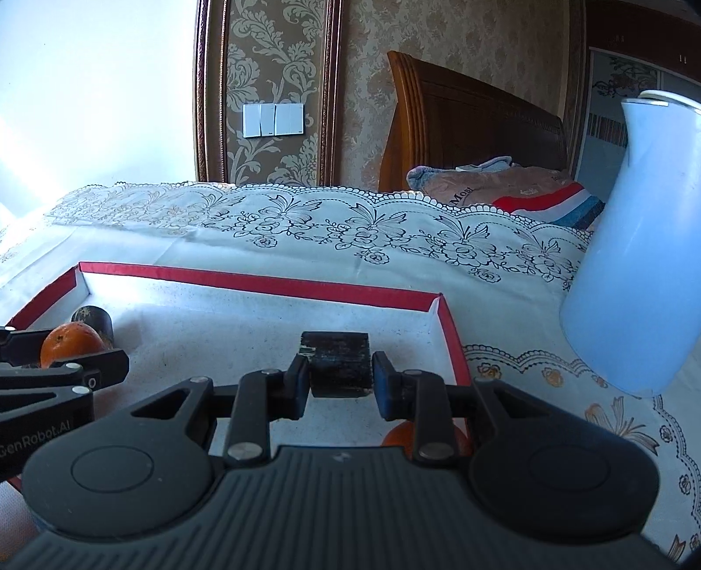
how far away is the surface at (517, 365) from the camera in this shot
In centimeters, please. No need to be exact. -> 21cm
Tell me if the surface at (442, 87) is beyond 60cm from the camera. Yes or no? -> yes
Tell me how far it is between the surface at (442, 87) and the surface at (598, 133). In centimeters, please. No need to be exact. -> 262cm
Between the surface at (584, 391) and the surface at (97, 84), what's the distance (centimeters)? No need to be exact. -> 102cm
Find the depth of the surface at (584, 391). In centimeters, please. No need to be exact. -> 18cm
